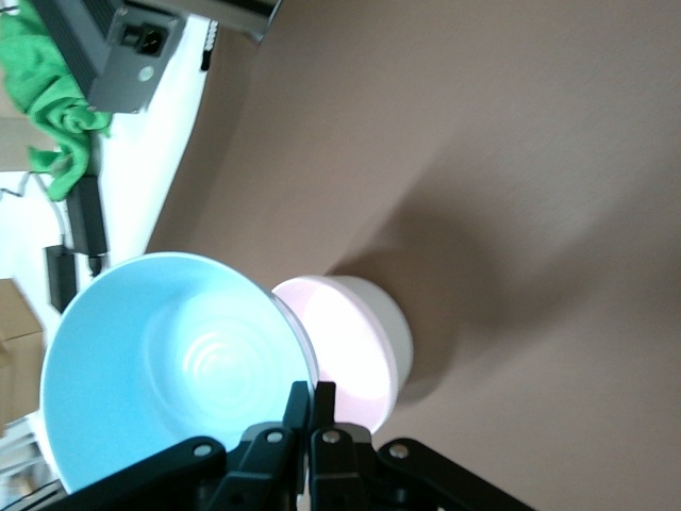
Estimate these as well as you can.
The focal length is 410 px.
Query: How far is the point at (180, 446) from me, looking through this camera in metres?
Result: 0.11 metres
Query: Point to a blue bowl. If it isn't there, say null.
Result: (171, 363)
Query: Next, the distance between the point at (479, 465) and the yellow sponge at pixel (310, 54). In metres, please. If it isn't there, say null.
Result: null
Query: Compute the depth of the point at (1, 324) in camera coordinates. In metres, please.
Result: 0.81 metres
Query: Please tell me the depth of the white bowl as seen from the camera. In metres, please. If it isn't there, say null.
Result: 0.27 metres
